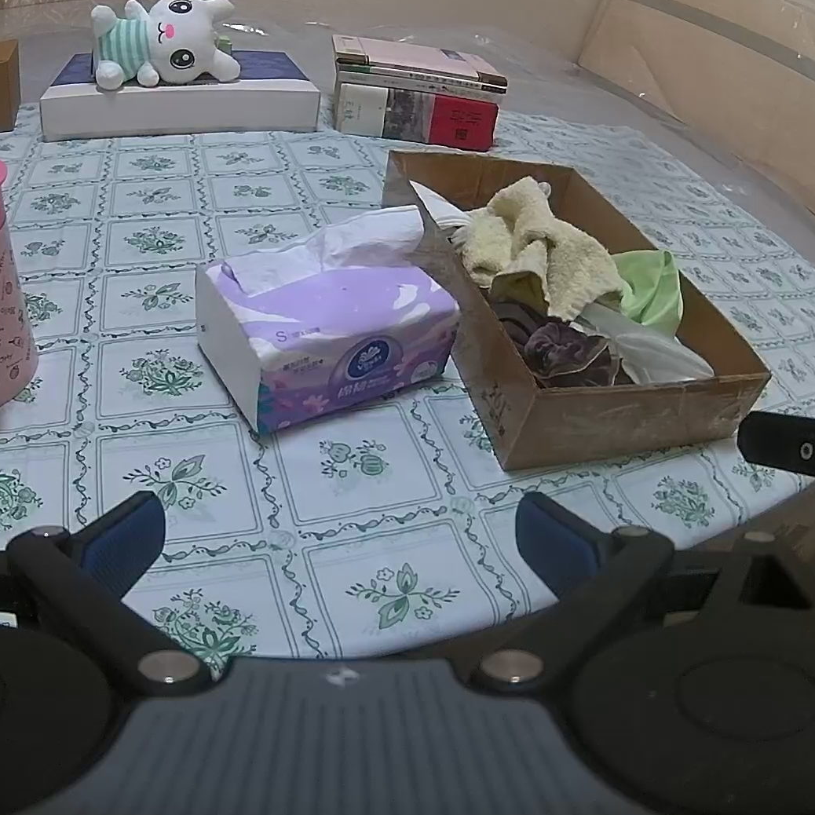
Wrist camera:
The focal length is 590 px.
To push the plush bunny off the farther of the photo's left and right edges, which side of it do I poke, right or left?
Left.
For the longest reach from an image edge to the plush bunny, should the arm enter from the left or right edge?
Right.
Gust hitting the cardboard tray at 534,424 on its centre-facing side: would it move left or right in the photo?
Right.
Compared with the plush bunny, does the tissue pack need the focus ring turned more toward infinity?
No.
After turning the picture upside down, would the plush bunny end up nearer the bottom edge than the tissue pack?
Yes.
